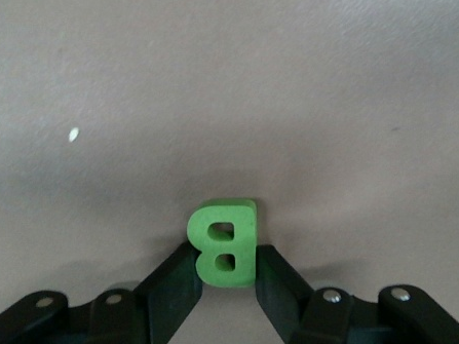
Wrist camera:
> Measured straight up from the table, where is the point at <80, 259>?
0.000 metres
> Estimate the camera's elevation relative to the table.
0.147 metres
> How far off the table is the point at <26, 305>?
0.051 metres
